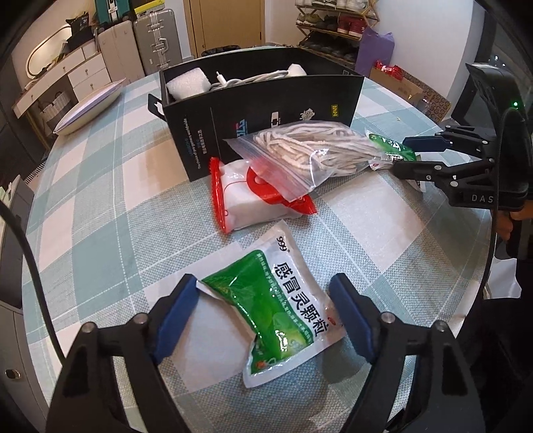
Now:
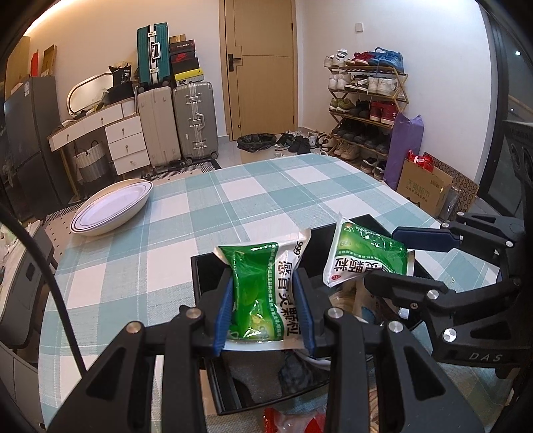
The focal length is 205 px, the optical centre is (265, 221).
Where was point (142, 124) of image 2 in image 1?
[104, 60]
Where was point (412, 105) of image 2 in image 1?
[382, 23]
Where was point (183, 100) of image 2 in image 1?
[145, 29]
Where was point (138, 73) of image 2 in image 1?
[96, 16]
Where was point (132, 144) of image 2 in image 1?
[97, 81]
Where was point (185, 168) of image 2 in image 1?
hidden
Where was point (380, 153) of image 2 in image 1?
[348, 61]
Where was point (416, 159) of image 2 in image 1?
[384, 68]
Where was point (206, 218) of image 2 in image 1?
hidden
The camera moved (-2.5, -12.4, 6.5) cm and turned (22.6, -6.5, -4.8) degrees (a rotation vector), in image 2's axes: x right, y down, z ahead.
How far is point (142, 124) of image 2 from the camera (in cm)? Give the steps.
In image 1: (104, 60)
Lens distortion: too large to triangulate
Depth ≈ 136.2 cm
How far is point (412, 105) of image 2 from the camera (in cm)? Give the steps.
In image 1: (382, 23)
Lens distortion: too large to triangulate
Depth ≈ 101.9 cm
